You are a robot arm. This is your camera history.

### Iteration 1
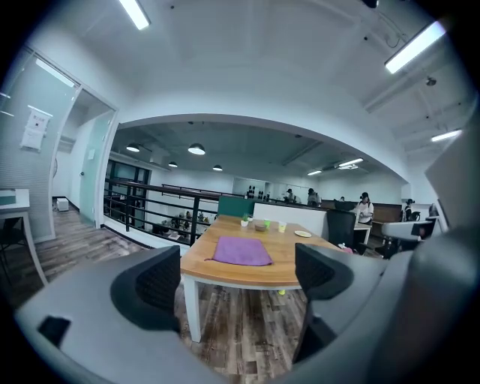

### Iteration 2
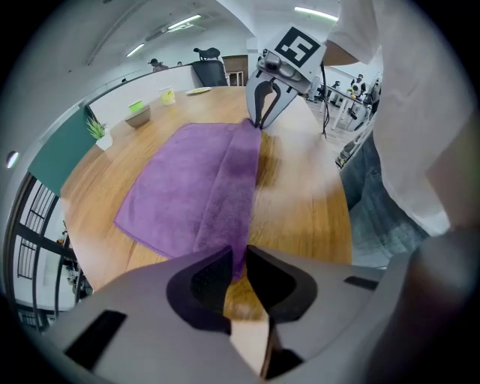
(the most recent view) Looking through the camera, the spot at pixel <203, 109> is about 0.33m away.
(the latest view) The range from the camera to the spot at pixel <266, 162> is 0.18m.
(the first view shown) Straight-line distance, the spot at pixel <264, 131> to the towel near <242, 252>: 3.76m.
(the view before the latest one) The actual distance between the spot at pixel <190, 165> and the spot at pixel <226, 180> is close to 2.06m.
